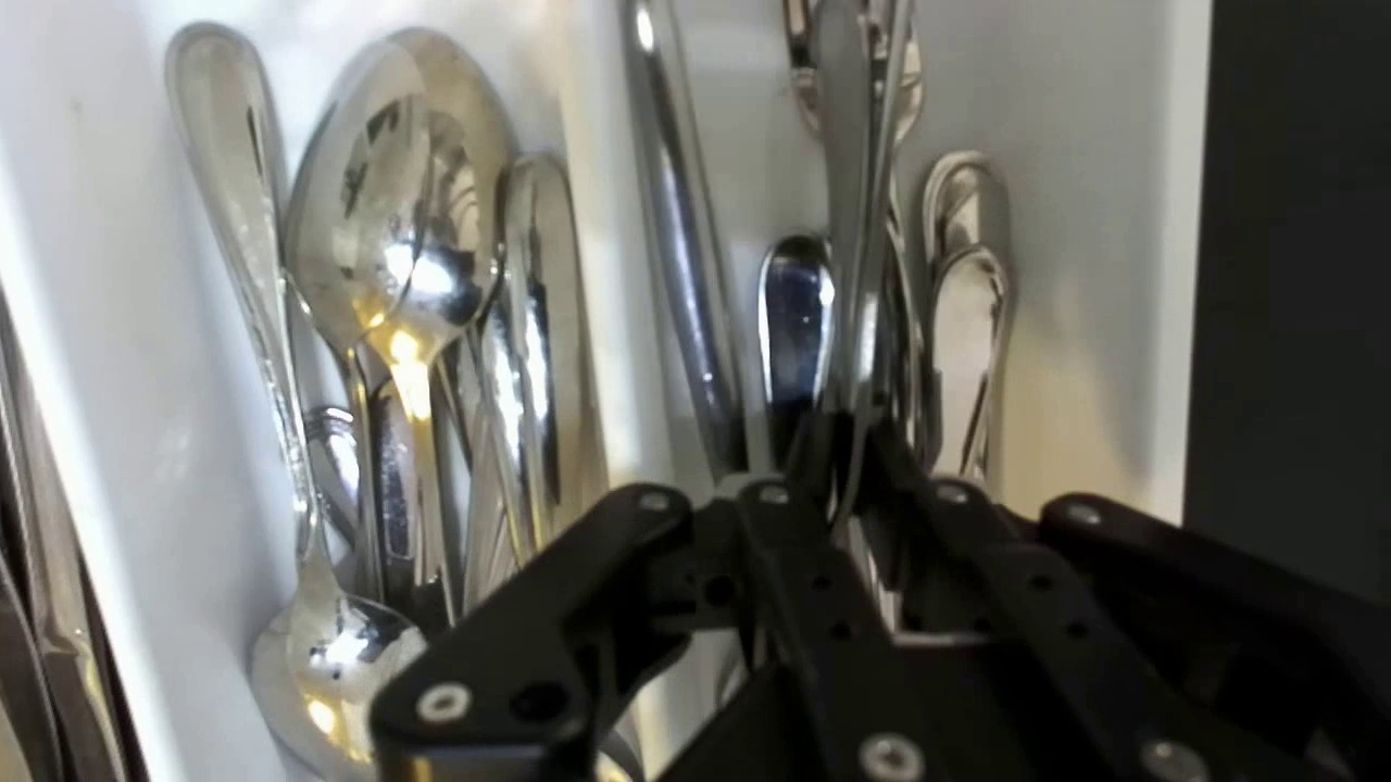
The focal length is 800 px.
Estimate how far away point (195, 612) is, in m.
0.155
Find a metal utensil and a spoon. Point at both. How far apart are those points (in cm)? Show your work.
Metal utensil: at (794, 278), depth ≈ 16.7 cm
Spoon: at (335, 644), depth ≈ 17.4 cm
Gap across the image ≈ 12.7 cm
Depth gap = 17.4 - 16.7 = 0.7 cm
Total distance = √(gap across the image² + depth gap²) = √(12.7² + 0.7²) = 12.7 cm
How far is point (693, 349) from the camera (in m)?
0.165
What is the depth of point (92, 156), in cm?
13.9
